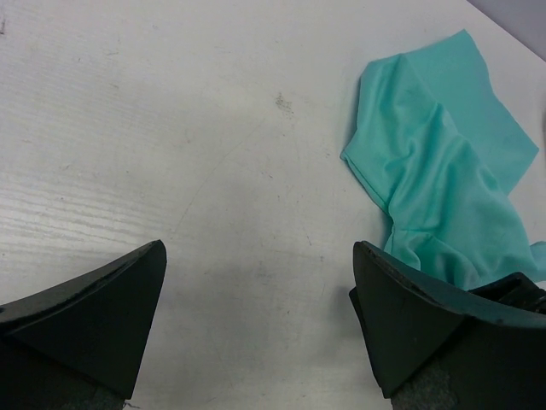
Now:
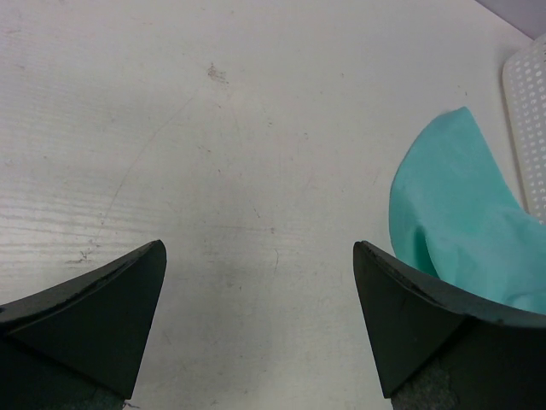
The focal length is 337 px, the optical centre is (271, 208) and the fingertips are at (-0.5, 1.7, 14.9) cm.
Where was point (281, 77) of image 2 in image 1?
[341, 110]
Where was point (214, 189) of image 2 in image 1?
[273, 214]
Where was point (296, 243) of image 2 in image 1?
[341, 273]
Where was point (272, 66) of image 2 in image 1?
[333, 99]
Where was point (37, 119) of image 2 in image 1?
[124, 135]
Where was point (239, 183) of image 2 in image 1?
[295, 210]
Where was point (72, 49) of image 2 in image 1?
[159, 72]
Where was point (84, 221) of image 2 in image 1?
[155, 235]
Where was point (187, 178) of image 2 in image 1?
[249, 202]
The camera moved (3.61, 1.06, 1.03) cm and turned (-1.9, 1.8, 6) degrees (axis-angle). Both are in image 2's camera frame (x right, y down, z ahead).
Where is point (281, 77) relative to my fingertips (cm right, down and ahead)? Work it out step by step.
Same point in image 1: (341, 110)
Lens distortion: small
Corrected for the turn = (341, 110) rotated by (1.9, -1.8, -6) degrees = (319, 92)
Disparity in x = 319 - 281 = 38 px
Pixels from centre = 319 - 271 = 48 px
Depth = (focal length * move right - pixels from centre * move ahead) / disparity = (337 * 3.61 - 48 * 1.03) / 38 = (1216.57 - 49.44) / 38 = 1167.13 / 38 = 30.7 cm
Right of the camera: about 1.0 cm
Down from the camera: about -12.1 cm
From the fingertips = (right, down, depth) - fingertips = (1.0, -12.1, 30.7) - (-0.5, 1.7, 14.9) = (1.5, -13.8, 15.8) cm
Would the fingertips close on that exact spot? no
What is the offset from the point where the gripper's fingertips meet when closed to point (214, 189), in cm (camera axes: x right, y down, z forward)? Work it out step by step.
Same point in image 1: (273, 214)
Lens distortion: small
Corrected for the turn = (273, 214) rotated by (1.9, -1.8, -6) degrees = (262, 203)
Disparity in x = 262 - 214 = 48 px
Pixels from centre = 262 - 271 = -9 px
Depth = (focal length * move right - pixels from centre * move ahead) / disparity = (337 * 3.61 - (-9) * 1.03) / 48 = (1216.57 - (-9.27)) / 48 = 1225.84 / 48 = 25.5 cm
Right of the camera = (x - centre x) * depth / focal length = (214 - 271) * 25.5 / 337 = -4.3 cm
Down from the camera = (y - centre y) * depth / focal length = (189 - 208) * 25.5 / 337 = -1.4 cm
From the fingertips = (right, down, depth) - fingertips = (-4.3, -1.4, 25.5) - (-0.5, 1.7, 14.9) = (-3.8, -3.1, 10.6) cm
Would the fingertips close on that exact spot? no
